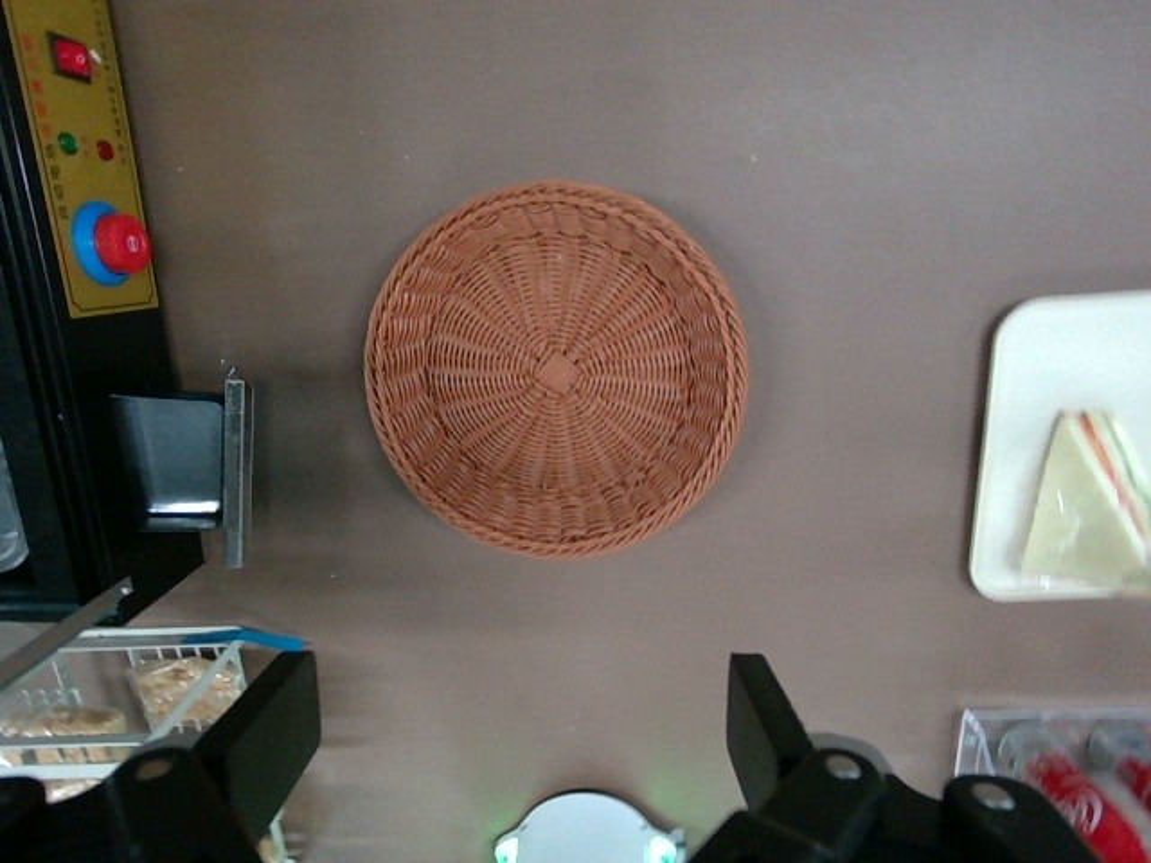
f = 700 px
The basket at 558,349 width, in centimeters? 29.0
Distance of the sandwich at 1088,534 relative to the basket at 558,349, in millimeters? 489
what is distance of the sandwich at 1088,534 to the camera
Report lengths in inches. 23.8
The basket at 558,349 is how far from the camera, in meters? 0.563
